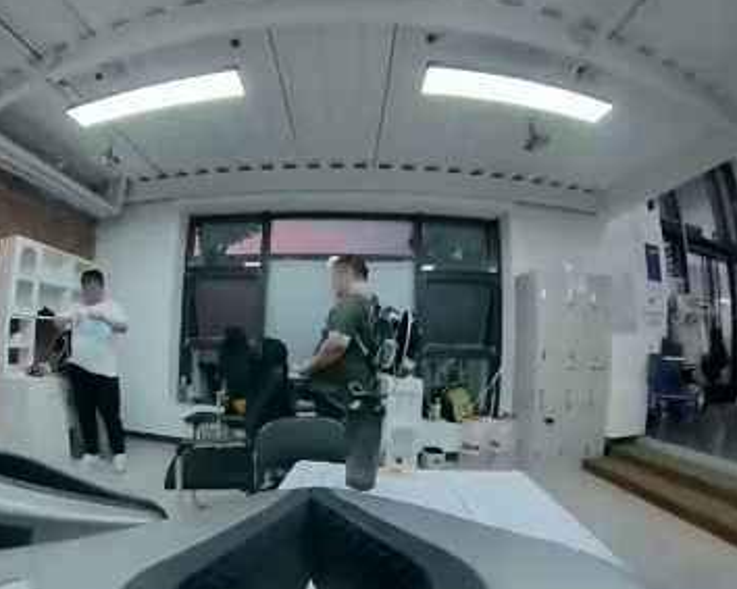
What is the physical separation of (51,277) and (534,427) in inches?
179.86

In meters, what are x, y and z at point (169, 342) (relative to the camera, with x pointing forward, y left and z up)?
(2.806, 2.040, -0.468)

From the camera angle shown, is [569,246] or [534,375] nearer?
[534,375]

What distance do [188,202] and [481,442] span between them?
3.85 meters

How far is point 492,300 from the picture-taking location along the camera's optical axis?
11.494 feet

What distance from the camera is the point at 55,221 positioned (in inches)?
87.11

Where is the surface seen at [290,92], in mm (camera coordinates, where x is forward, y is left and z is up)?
(2082, 519, 1495)

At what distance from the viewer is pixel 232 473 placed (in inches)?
51.01

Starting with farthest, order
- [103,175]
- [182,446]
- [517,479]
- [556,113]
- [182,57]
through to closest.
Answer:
1. [103,175]
2. [556,113]
3. [182,57]
4. [182,446]
5. [517,479]

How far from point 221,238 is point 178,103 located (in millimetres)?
1933

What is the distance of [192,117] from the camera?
7.087 feet

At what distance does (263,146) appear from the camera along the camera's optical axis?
2.70 metres

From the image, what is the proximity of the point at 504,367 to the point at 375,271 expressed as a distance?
5.604 ft

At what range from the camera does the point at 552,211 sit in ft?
11.19

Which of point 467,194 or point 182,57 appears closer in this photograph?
point 182,57

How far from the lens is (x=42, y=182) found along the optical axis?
6.043 feet

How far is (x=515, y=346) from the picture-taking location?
10.047 ft

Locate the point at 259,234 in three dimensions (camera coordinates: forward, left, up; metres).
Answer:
(3.387, 1.211, 0.701)

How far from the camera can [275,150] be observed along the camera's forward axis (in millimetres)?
2780

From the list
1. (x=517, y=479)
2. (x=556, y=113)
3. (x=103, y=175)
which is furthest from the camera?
(x=103, y=175)

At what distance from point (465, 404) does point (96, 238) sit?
450.4 centimetres

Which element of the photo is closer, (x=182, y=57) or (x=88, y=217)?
(x=182, y=57)

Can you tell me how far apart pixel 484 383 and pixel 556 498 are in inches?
59.93
